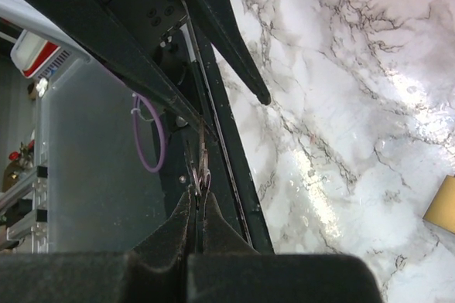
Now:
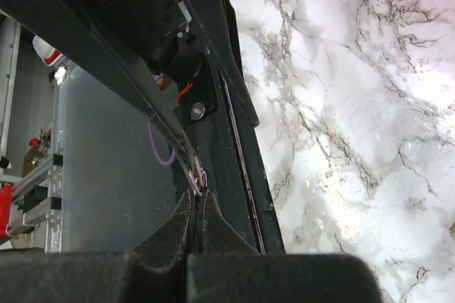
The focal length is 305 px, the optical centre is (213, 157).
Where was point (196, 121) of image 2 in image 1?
[181, 128]
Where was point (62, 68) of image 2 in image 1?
[43, 79]
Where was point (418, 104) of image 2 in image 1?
[389, 104]
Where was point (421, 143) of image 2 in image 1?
[393, 140]
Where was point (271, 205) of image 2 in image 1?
[258, 205]
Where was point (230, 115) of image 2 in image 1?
[215, 121]
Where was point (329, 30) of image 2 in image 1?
[305, 38]
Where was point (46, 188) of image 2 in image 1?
[30, 201]
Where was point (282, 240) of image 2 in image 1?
[269, 239]
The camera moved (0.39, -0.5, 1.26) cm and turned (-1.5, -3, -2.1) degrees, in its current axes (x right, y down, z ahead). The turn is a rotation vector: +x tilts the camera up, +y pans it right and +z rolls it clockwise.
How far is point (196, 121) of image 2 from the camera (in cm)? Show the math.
In image 1: (181, 128)
Lens distortion: small
Without the rotation = (181, 128) rotated by (1.5, 3, 2.1) degrees = (198, 119)
Shift in x = 198 − 196 = 2 px, too small to triangulate
Estimated depth ≈ 49.2 cm
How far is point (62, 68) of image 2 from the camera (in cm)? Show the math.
In image 1: (43, 79)
Lens distortion: small
Without the rotation = (43, 79) rotated by (1.5, 3, 2.1) degrees = (65, 67)
Shift in x = 65 − 62 = 3 px, too small to triangulate
Estimated depth ≈ 92.4 cm
